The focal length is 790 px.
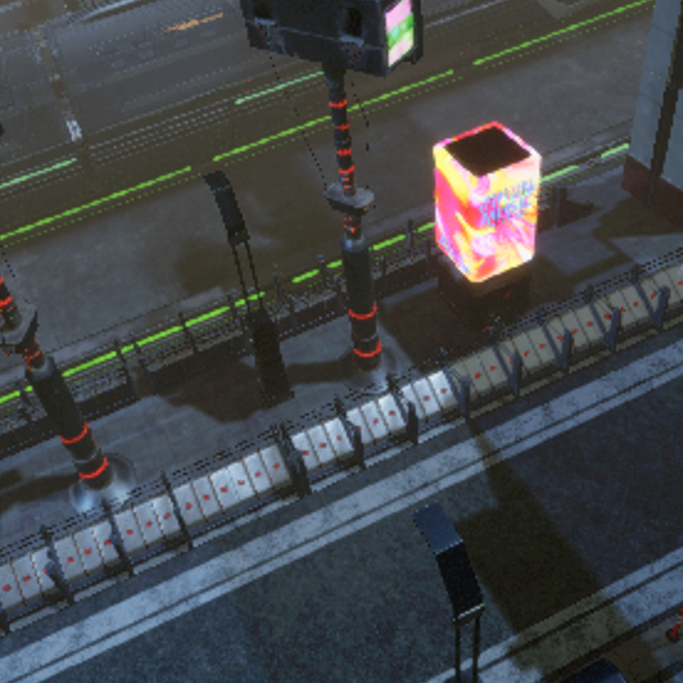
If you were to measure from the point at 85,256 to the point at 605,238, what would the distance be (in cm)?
1457

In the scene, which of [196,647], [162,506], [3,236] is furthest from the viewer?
[3,236]

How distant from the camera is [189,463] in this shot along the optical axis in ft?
55.7

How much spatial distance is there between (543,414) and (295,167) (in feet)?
39.7

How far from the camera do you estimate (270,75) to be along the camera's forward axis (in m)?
23.2

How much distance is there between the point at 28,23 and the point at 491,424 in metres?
27.6

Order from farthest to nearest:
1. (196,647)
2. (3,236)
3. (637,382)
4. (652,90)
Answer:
(3,236)
(652,90)
(637,382)
(196,647)

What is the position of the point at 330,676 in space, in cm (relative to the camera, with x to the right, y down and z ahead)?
(-29, 541, 1415)

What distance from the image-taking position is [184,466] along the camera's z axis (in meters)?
16.9

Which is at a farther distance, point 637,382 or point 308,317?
point 308,317

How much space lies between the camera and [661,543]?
15.2 m

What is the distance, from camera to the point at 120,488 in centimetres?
1653

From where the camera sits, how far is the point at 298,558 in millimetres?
15491

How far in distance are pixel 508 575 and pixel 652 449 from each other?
3903 millimetres

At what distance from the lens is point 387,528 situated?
15748 millimetres

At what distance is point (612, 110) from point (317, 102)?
370 inches

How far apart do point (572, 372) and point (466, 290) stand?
275 centimetres

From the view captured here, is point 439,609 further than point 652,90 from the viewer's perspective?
No

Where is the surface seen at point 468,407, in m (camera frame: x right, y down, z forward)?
(2.48, 1.20, 16.75)

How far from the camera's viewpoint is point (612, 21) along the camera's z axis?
29042 millimetres

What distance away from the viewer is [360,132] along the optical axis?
26.1 metres

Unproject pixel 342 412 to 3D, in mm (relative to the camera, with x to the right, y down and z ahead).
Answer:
(-63, 1302, 16298)

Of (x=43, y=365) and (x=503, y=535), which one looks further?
(x=503, y=535)
